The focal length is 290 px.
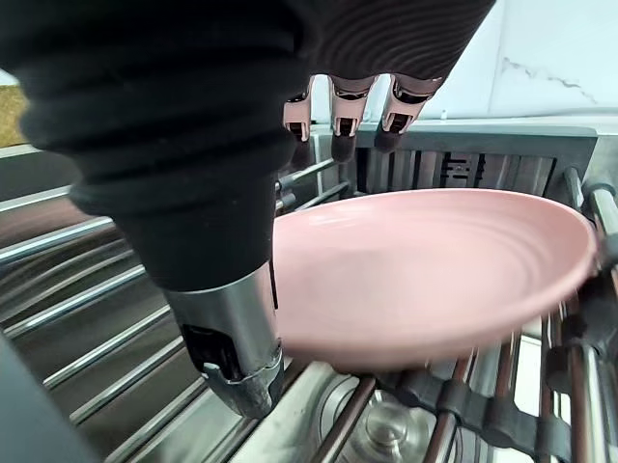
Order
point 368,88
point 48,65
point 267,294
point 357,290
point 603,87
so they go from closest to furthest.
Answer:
point 48,65
point 267,294
point 368,88
point 357,290
point 603,87

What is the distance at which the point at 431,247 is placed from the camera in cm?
20.7

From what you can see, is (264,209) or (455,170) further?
(455,170)

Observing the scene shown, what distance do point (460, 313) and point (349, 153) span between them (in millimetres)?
108

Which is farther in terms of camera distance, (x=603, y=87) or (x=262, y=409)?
(x=603, y=87)

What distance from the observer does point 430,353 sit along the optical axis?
103mm

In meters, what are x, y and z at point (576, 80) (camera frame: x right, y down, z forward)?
(0.298, -0.175, 0.312)

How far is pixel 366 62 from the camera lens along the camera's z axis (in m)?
0.066

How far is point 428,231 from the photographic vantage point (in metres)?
0.226

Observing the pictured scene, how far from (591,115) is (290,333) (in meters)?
0.415

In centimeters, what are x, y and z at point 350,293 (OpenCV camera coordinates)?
(3.0, 3.1, 17.7)

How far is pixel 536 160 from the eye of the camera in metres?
0.302

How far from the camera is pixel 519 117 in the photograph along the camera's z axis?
353 millimetres

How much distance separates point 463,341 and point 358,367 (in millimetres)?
38

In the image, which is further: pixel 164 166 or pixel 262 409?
pixel 262 409

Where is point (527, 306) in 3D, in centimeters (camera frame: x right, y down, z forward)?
(7.6, 2.1, 9.8)

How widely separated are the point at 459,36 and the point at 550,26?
388mm

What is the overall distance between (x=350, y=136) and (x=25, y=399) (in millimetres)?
178

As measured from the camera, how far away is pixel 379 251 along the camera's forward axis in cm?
21.9

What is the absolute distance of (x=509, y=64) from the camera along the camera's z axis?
0.340 meters

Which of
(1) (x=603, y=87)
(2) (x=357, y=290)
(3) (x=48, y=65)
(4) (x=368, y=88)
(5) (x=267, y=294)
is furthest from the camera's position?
(1) (x=603, y=87)

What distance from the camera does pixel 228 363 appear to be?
0.225 feet

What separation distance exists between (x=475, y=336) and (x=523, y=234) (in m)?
0.100
